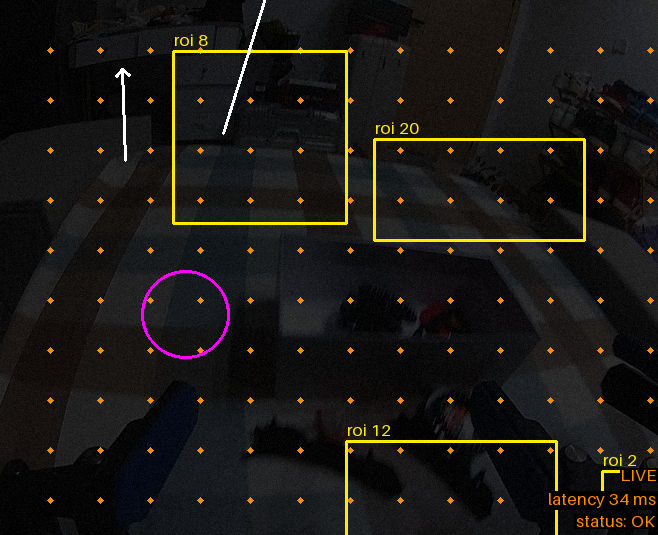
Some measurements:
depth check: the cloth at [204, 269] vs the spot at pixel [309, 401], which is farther the cloth at [204, 269]
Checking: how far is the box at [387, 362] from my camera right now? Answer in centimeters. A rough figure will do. around 19 centimetres
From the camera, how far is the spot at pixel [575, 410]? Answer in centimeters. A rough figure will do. around 22 centimetres
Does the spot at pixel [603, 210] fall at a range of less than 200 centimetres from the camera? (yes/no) yes
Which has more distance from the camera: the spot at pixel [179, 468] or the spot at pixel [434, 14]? the spot at pixel [434, 14]
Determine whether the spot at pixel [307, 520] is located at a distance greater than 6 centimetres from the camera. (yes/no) yes
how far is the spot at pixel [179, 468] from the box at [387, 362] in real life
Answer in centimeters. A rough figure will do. around 14 centimetres
